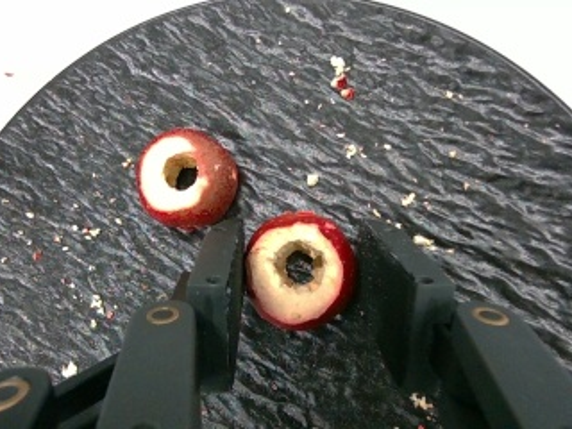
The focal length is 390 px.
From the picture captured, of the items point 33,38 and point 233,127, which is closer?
point 233,127

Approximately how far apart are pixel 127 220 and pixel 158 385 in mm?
86

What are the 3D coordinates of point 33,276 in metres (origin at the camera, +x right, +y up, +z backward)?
(-0.084, -0.020, -0.124)

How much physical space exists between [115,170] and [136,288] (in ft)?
0.13

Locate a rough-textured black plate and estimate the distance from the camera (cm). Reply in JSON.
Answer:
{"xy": [469, 179], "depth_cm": 10.9}

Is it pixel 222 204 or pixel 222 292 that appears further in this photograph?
pixel 222 204

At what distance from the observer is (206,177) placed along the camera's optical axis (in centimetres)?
10.7

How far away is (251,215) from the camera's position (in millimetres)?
121

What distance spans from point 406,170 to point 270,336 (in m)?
0.06

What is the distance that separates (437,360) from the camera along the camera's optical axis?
69 mm

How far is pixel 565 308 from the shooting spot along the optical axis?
99mm

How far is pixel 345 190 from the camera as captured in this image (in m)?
0.12

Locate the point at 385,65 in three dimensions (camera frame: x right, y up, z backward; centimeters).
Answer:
(2.9, 4.3, -11.4)

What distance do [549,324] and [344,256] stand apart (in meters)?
0.06

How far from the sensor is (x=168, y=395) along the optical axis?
0.05 metres

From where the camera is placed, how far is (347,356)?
11.1 centimetres

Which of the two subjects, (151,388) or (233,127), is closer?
(151,388)

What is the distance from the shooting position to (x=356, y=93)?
0.381ft
